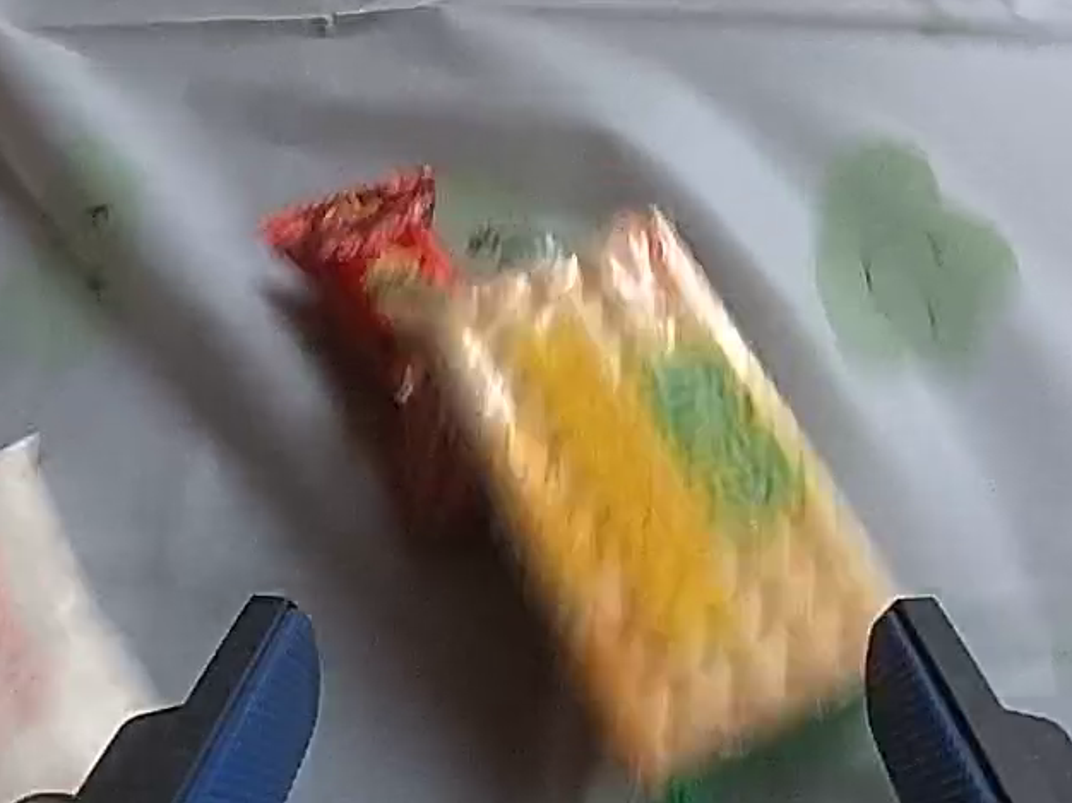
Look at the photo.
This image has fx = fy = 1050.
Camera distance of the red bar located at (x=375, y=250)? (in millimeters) Somewhere near 203 millimeters.
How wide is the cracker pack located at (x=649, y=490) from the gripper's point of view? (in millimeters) roughly 47 millimeters
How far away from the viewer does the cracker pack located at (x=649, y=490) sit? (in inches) Roughly 6.1 inches from the viewpoint.
